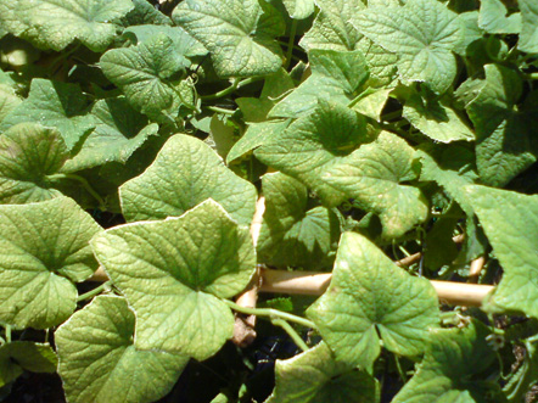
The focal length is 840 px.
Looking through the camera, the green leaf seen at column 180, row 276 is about 75.1 centimeters away.
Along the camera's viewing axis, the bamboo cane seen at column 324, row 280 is 77.9 centimeters out.
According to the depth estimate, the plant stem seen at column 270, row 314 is 78.7 centimeters from the camera.
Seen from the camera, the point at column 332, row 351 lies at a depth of 71.4 centimeters.
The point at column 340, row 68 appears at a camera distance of 88.3 centimeters.
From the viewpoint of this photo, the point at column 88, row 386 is 78.9 centimeters away.
